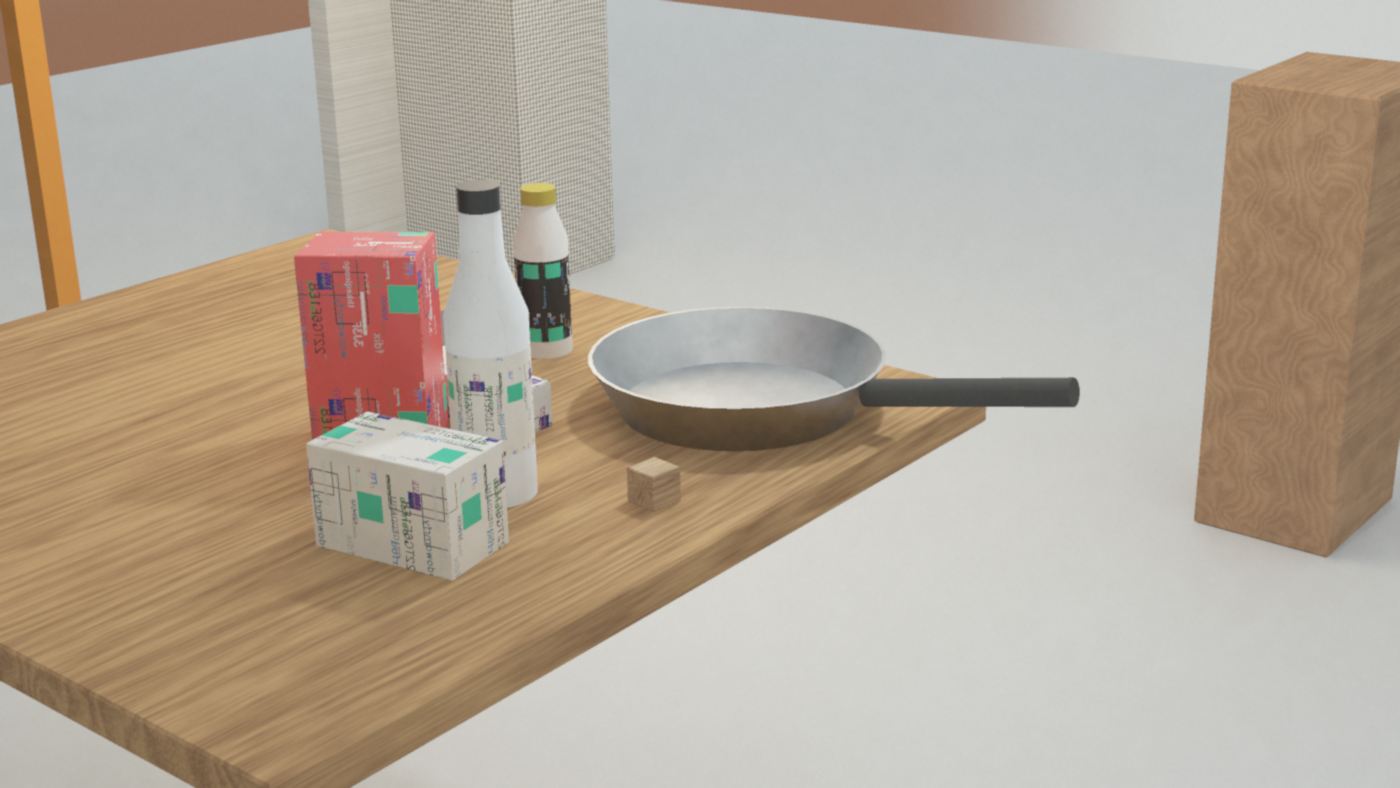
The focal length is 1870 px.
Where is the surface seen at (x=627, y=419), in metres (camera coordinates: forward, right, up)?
(1.471, -0.057, -0.020)

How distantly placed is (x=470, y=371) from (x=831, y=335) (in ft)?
1.27

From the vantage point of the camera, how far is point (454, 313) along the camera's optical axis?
129.7cm

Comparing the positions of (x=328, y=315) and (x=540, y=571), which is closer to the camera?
(x=540, y=571)

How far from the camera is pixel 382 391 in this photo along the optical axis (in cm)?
140.7

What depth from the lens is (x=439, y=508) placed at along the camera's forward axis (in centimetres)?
121.8

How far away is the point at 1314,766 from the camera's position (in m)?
2.11

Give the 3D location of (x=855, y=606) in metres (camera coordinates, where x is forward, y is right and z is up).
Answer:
(2.493, 0.208, -0.284)

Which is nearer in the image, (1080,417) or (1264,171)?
(1264,171)

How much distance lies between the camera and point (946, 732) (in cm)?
219.3

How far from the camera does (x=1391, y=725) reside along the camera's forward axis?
7.189 feet

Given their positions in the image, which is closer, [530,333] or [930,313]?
[530,333]

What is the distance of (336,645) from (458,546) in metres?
0.12

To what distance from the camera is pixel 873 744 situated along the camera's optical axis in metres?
2.17

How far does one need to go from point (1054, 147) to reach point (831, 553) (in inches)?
98.32

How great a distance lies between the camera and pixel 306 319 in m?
1.39

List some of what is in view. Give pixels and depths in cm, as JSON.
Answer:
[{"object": "pan", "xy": [773, 374], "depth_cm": 157.6}, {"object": "block", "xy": [653, 484], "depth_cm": 132.2}]

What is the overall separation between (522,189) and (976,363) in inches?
74.10
